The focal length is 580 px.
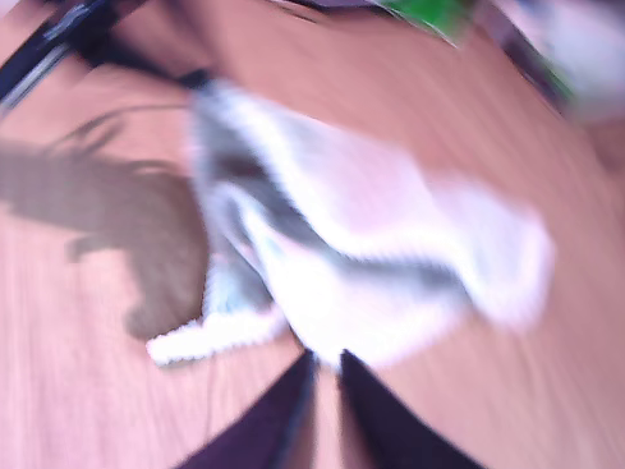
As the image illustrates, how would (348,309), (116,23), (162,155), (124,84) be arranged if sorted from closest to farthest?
(116,23)
(348,309)
(162,155)
(124,84)

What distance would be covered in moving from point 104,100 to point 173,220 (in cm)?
14.3

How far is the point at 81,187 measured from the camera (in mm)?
389

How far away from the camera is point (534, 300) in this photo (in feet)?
1.195

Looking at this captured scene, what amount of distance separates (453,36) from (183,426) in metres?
0.471

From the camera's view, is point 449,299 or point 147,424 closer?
point 147,424

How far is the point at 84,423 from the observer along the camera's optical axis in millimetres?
277

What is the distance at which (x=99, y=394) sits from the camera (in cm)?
28.9

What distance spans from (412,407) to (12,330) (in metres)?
0.215

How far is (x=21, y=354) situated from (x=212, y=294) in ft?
0.334

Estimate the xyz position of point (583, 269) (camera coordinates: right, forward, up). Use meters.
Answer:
(0.182, 0.389, -0.023)

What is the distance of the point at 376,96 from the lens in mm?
502

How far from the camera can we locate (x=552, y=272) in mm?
383

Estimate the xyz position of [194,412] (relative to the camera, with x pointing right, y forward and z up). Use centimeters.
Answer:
(-5.8, 28.6, -8.8)

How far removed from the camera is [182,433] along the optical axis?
0.911 ft

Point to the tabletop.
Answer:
(92, 384)

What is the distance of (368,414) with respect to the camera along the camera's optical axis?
9.7cm
